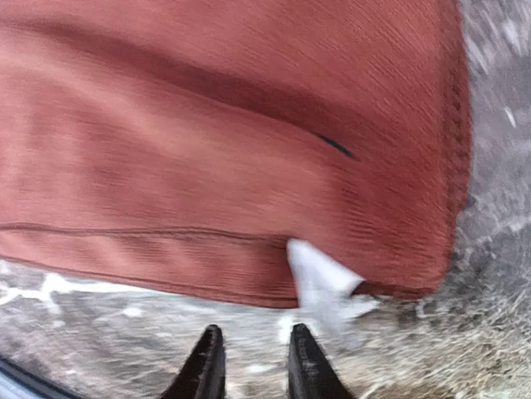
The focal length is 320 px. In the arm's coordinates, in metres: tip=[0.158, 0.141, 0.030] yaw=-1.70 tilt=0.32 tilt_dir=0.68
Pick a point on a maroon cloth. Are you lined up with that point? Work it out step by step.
Maroon cloth: pixel (180, 112)
Where the gripper would land: (270, 301)
Offset right in the image ≈ -0.028 m
Offset up in the image ≈ 0.070 m
Image right, in the arm's axes = (cos(yaw), sin(yaw)) = (cos(-1.70), sin(-1.70)) = (-0.129, -0.992)
Image up, in the arm's axes = (-sin(yaw), cos(yaw)) = (0.992, -0.129)
Move = offset right × image right + offset up × image up = -0.028 × (-0.129, -0.992) + 0.070 × (0.992, -0.129) = (0.073, 0.019) m
Target = tip + move = (0.158, 0.141) + (0.073, 0.019) = (0.231, 0.160) m
Length of the move = √(0.073² + 0.019²) = 0.075 m
Lined up (within 0.02 m)? 0.075 ≥ 0.02, so no
